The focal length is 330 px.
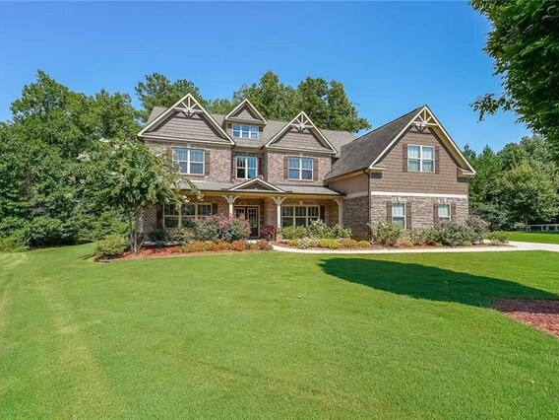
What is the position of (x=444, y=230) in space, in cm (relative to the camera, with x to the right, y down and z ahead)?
(981, 120, 2019)

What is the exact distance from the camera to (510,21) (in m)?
6.42

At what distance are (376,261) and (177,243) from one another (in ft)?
34.2

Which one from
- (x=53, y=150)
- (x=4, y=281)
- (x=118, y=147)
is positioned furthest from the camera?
(x=53, y=150)

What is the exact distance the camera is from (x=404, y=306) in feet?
22.9

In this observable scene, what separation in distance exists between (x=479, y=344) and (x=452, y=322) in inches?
36.6

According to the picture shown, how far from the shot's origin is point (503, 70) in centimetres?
716

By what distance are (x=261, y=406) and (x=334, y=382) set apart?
38.0 inches

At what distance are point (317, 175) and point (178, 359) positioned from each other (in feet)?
69.1

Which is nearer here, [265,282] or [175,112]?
[265,282]

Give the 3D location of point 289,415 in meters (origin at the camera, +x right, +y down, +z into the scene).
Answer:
(0.10, 2.04, 3.30)

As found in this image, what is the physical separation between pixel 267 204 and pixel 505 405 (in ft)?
65.4

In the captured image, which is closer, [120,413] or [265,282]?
[120,413]

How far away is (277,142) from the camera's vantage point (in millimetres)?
23261

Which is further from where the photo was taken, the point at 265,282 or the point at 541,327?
the point at 265,282

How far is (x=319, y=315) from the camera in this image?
6.31m

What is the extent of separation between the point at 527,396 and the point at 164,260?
12122 millimetres

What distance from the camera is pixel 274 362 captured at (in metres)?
4.40

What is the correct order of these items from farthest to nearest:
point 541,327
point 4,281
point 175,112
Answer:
point 175,112, point 4,281, point 541,327

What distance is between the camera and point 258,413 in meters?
3.31

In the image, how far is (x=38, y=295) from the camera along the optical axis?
846cm

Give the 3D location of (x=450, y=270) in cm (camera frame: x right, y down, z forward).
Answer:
(576, 204, 1145)

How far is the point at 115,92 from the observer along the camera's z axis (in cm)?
4010
